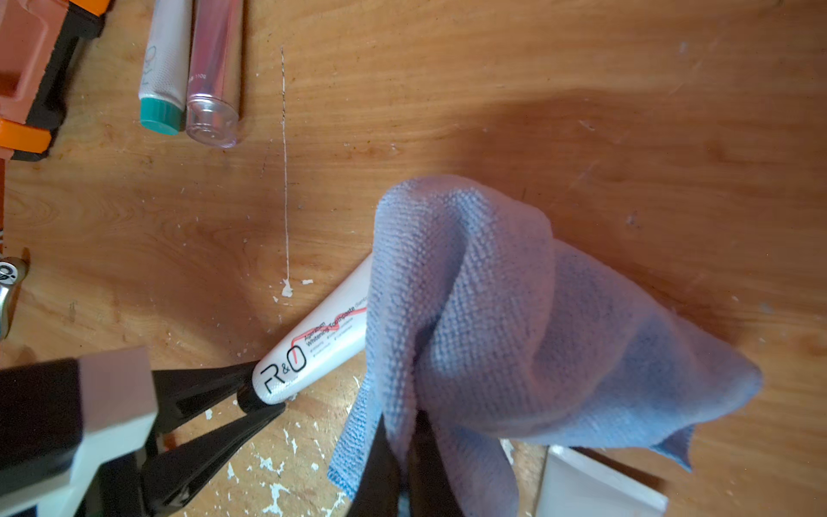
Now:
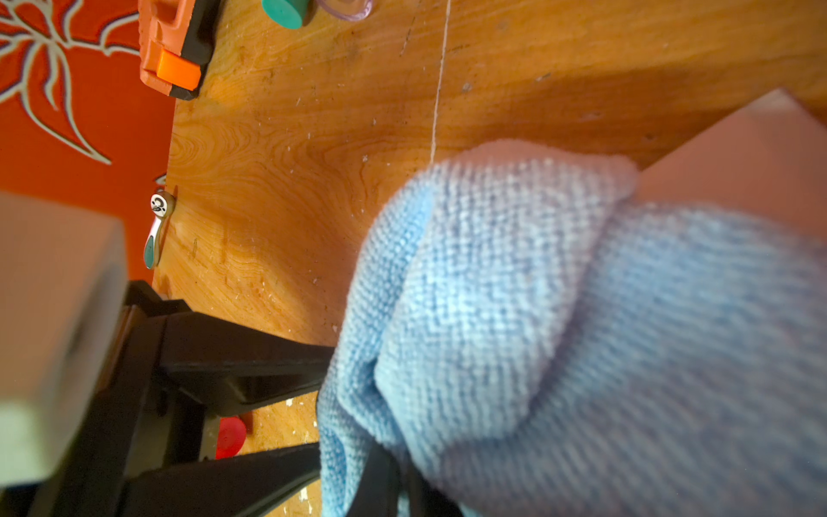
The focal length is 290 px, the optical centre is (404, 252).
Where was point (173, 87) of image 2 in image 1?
[16, 152]
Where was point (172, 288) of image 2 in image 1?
[41, 357]
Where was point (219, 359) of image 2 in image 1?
[169, 388]
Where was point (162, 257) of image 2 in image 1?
[14, 327]
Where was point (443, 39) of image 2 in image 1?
[284, 175]
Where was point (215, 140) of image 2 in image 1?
[84, 206]
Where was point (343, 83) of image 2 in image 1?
[221, 185]
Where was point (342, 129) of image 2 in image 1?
[225, 218]
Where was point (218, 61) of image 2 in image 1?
[74, 128]
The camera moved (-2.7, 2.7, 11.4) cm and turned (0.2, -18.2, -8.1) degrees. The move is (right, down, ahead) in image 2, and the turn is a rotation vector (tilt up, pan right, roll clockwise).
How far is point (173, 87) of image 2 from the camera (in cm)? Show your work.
Same point in image 1: (16, 152)
Lens distortion: small, but non-square pixels can throw off triangulation
Depth ≈ 37.0 cm
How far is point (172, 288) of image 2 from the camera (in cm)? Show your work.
Same point in image 1: (41, 357)
Lens distortion: small
Without the rotation = (41, 357) rotated by (-0.2, 18.2, 8.1) degrees = (207, 298)
Parallax in x = 207 − 172 = 35 px
Pixels from centre = 207 − 404 = -197 px
Depth = (focal length × move right − pixels from centre × move ahead) / parallax = (290 × (-2.7) − (-197) × 11.4) / 35 = (-783 − (-2245.8)) / 35 = 1462.8 / 35 = 41.8 cm
